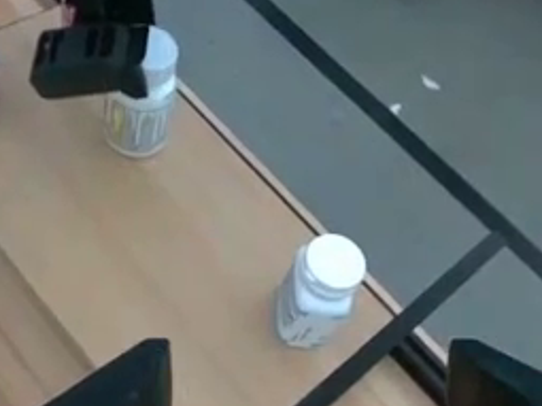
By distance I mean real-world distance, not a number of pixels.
A straight line from the point at column 75, row 332 to the point at column 532, row 387 would be 40 centimeters long.
Relative to the camera, the point at column 90, row 141 sits at a depth of 54 centimeters.
Relative to the camera, the point at column 458, row 145 sits at a depth of 192 centimeters.
Along the camera's viewing axis, the point at column 466, row 52 is 215 centimeters out.
The actual distance between the point at column 466, row 52 and the point at column 90, row 141 is close to 182 centimeters.
